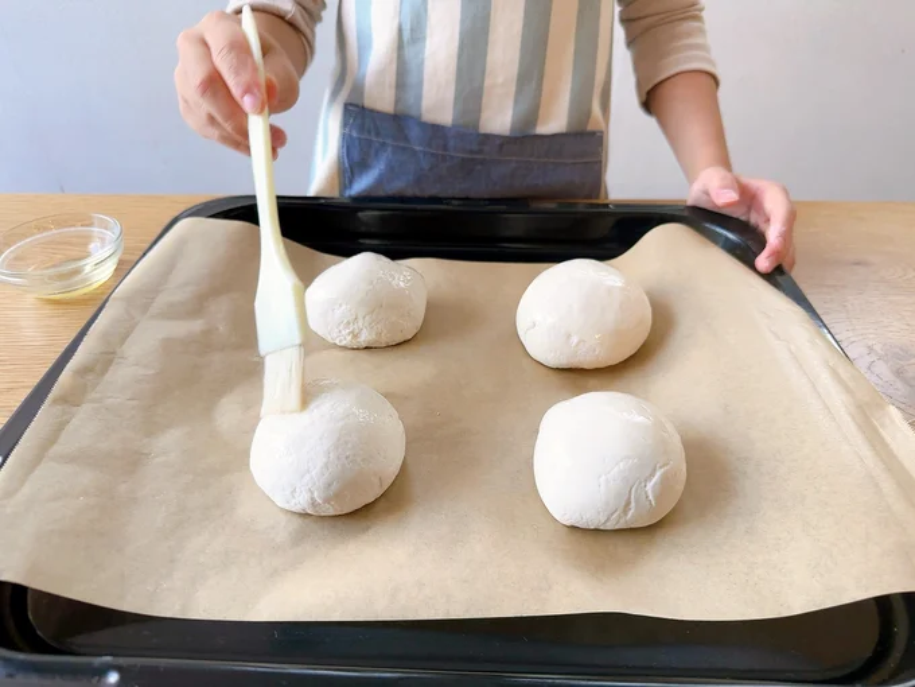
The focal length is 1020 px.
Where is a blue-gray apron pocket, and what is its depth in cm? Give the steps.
Pixel: (462, 162)
Edge pixels: (341, 151), (602, 170)
Size in the image = √((602 - 341)² + (170 - 151)²) = 262 px
Real size ≈ 21.9 cm
Distance from the camera = focal length × real size / size in the image = 1020 × 21.9 / 262 = 85.3 cm
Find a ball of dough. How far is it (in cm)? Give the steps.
Pixel: (330, 450)
Edge pixels: (254, 480), (400, 420)
Size in the image = √((400 - 254)² + (480 - 420)²) = 158 px
Real size ≈ 9.4 cm
Distance from the camera = focal length × real size / size in the image = 1020 × 9.4 / 158 = 60.7 cm
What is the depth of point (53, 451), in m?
0.595
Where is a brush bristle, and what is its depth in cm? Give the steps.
Pixel: (284, 381)
Edge pixels: (277, 414), (289, 348)
Size in the image = √((289 - 277)² + (414 - 348)²) = 67 px
Real size ≈ 4.1 cm
Distance from the camera = focal length × real size / size in the image = 1020 × 4.1 / 67 = 62.4 cm
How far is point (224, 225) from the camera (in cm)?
77.3
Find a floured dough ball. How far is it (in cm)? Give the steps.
Pixel: (608, 462)
Edge pixels: (534, 447), (685, 477)
Size in the image = √((685 - 534)² + (477 - 447)²) = 154 px
Real size ≈ 9.0 cm
Distance from the camera = focal length × real size / size in the image = 1020 × 9.0 / 154 = 59.6 cm
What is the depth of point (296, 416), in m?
0.623
